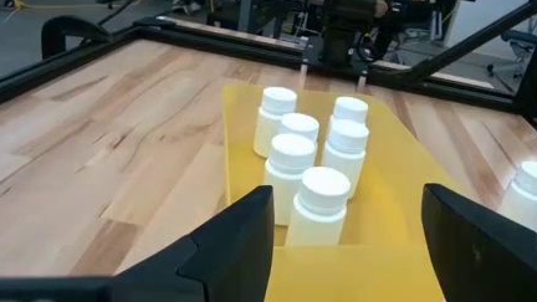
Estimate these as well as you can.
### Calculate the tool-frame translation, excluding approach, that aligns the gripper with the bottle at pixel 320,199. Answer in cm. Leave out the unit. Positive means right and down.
(-0.8, 8.0)

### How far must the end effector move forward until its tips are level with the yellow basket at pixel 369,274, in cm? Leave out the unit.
11.5

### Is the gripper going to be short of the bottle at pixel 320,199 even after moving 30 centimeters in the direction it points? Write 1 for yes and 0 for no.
0

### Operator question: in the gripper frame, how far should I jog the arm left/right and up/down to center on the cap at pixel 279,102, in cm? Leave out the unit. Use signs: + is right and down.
(-4.9, 5.5)

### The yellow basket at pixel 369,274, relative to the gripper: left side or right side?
right

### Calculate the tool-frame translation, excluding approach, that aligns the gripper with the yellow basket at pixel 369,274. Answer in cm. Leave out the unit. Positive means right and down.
(2.4, 11.7)

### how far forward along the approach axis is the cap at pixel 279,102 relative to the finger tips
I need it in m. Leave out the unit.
0.302

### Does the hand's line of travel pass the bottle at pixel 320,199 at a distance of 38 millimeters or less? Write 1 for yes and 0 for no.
0

